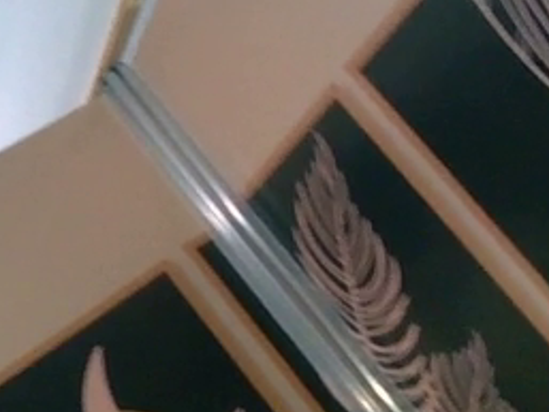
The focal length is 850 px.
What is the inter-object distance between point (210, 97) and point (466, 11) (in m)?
0.326

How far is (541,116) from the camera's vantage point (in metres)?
0.614

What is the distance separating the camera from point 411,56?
2.184 ft

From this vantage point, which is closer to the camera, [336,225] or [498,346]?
[498,346]

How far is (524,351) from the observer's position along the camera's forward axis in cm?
74.5

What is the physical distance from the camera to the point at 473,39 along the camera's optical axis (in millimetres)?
619

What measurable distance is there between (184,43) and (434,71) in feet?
0.969

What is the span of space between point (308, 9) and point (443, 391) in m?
0.392

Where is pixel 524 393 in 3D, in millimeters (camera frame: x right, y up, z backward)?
(210, -161, -772)

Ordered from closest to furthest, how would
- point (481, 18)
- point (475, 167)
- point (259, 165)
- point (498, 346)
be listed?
point (481, 18) < point (475, 167) < point (498, 346) < point (259, 165)

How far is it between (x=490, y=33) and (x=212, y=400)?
45.3 centimetres

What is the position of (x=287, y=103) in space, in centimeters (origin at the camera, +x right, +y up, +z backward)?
(1.0, 9.4, -79.2)

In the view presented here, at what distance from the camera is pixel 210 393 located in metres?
0.861

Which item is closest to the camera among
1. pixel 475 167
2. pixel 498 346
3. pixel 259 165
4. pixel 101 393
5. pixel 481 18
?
pixel 481 18

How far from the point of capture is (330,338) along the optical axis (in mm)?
912

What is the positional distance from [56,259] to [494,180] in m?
0.431

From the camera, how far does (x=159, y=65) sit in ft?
2.978

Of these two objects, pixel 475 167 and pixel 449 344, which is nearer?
pixel 475 167

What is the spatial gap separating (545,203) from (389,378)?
319mm

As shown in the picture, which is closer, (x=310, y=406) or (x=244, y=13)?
(x=244, y=13)

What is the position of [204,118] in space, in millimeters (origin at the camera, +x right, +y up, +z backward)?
(-76, 93, -899)

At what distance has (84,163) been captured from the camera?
906 millimetres

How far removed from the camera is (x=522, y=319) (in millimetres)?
728
